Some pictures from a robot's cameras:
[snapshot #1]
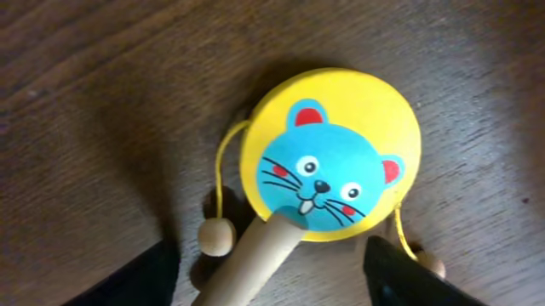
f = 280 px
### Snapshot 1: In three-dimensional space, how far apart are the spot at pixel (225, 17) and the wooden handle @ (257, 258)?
0.07 m.

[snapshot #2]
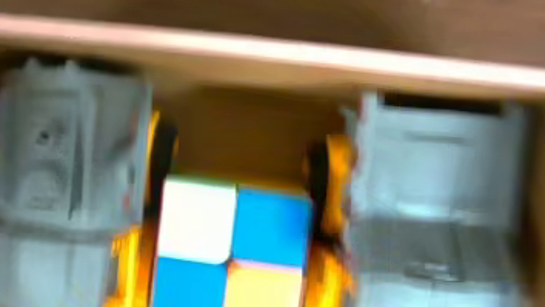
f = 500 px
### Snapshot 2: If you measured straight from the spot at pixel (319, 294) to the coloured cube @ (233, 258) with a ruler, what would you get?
0.03 m.

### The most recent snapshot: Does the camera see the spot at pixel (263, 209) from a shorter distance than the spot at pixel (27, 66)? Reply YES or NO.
NO.

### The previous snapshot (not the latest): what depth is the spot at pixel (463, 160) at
0.09 m.

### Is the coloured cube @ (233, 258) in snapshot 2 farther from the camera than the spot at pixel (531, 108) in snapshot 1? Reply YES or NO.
YES.

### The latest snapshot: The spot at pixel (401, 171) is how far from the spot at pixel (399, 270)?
0.03 m.

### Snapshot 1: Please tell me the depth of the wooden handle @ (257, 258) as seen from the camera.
0.08 m.

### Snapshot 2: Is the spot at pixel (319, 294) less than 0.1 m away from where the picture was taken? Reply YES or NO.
NO.

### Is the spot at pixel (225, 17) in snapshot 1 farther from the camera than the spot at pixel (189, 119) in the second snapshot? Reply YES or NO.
NO.

